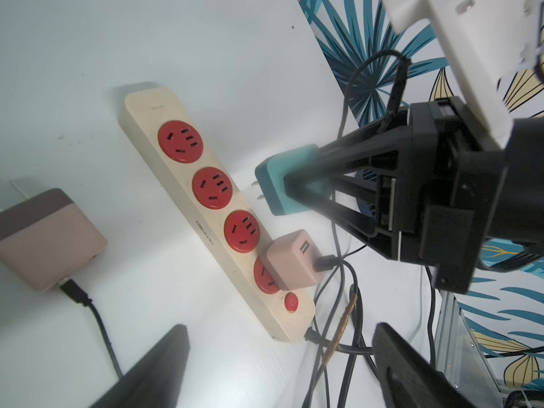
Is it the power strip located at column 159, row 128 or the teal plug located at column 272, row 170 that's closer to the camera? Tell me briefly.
Looks like the teal plug.
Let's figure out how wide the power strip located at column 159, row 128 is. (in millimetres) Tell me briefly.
Just about 52 mm.
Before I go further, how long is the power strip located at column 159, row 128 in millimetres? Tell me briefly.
around 248 mm
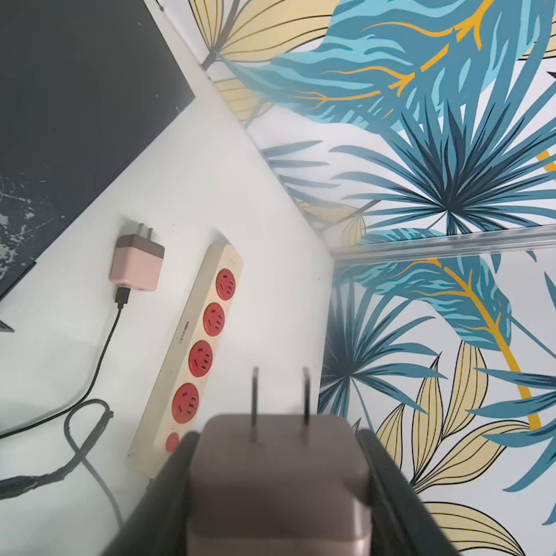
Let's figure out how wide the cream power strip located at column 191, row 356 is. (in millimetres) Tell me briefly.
Just about 51 mm.
